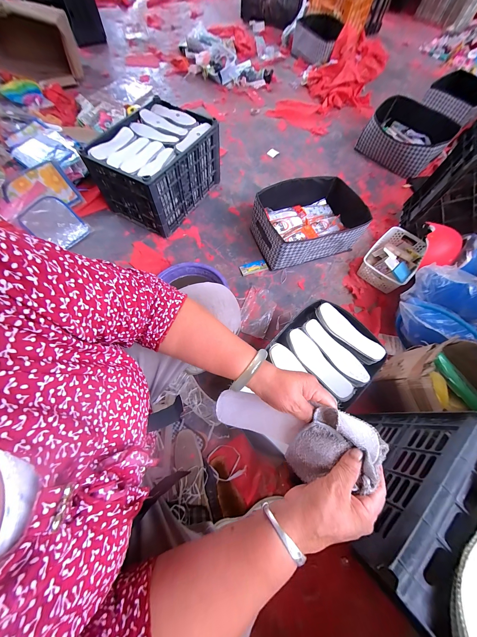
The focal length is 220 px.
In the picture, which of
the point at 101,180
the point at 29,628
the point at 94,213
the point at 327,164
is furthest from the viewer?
the point at 327,164

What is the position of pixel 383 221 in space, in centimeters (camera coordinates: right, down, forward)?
(76.2, -50.9, 117.5)

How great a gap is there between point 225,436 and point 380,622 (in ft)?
1.91

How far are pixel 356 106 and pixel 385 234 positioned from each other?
1.31 metres

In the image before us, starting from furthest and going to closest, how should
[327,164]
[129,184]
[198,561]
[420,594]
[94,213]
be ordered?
1. [327,164]
2. [94,213]
3. [129,184]
4. [420,594]
5. [198,561]

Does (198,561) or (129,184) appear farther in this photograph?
(129,184)

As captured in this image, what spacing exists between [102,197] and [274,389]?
4.189 ft

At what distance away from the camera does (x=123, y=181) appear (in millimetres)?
906

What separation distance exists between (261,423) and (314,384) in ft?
0.35

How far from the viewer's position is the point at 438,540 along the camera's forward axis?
0.29 m

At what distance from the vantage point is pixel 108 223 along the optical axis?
1.12 metres

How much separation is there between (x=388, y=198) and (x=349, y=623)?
1.74m

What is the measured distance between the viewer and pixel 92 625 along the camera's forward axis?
20.7 centimetres

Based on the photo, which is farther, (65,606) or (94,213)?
(94,213)

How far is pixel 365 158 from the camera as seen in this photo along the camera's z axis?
1362 mm

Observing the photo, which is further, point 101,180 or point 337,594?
point 101,180

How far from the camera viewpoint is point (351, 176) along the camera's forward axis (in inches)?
51.27

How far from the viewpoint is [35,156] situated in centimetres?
115.9

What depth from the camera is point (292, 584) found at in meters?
0.62

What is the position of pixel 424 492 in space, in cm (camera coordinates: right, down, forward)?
(26.1, 24.3, 31.3)

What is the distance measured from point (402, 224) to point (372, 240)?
163mm

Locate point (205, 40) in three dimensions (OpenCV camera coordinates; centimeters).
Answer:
(-24.4, -202.7, 163.4)

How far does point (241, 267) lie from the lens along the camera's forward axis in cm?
100.6
